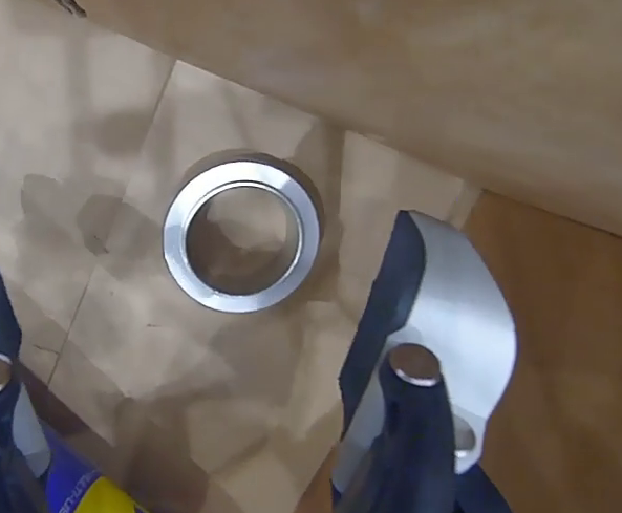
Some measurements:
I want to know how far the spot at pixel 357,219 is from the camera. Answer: Somewhere near 19.2 cm.
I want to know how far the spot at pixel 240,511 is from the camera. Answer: Somewhere near 22.6 cm.
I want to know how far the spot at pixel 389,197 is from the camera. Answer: Somewhere near 19.2 cm.
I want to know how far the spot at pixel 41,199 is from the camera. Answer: Somewhere near 16.1 cm.
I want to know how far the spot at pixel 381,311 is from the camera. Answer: Somewhere near 9.9 cm.
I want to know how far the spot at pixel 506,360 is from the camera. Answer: Somewhere near 9.3 cm.
